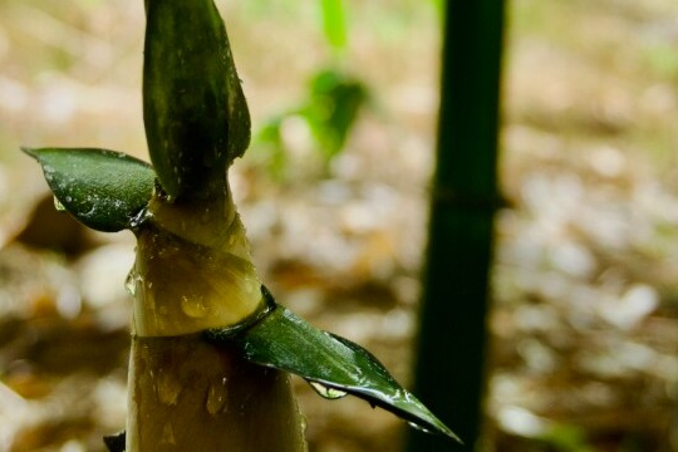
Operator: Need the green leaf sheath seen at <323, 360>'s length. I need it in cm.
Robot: 7.0 cm
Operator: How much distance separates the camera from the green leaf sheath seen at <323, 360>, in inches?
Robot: 13.6 in
